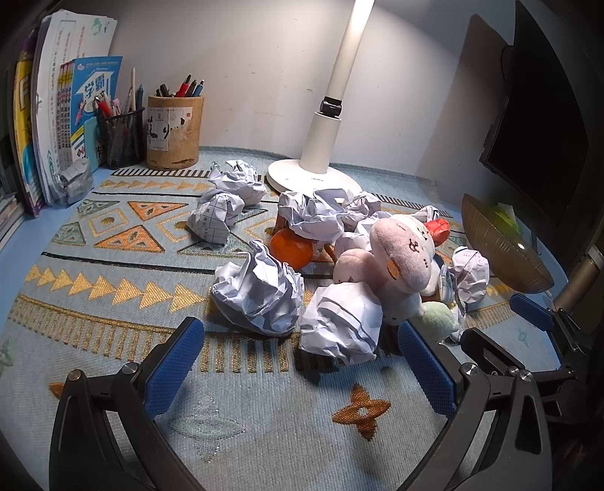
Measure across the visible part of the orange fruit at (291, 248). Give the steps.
True span ≈ 4.0 cm
Opposite edges: (271, 238), (311, 259)
Apparent span = √((311 − 271)² + (259 − 238)²) = 45 px
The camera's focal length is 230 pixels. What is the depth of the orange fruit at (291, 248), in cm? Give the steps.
Distance = focal length × true span / apparent span = 230 × 4.0 / 45 = 20.4 cm
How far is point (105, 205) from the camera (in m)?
0.22
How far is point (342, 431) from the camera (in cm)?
11.4
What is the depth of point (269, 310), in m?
0.14
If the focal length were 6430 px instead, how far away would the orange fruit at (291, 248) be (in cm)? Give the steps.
Distance = focal length × true span / apparent span = 6430 × 4.0 / 45 = 571.6 cm
